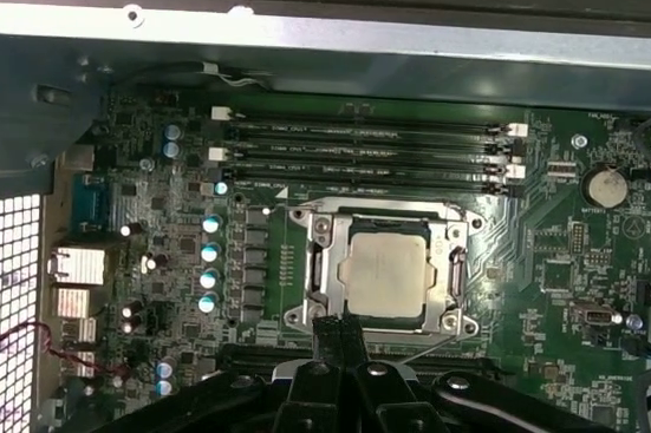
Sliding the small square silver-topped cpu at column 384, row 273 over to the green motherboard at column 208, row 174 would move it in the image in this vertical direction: up.
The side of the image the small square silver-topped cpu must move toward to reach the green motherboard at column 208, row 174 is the left.
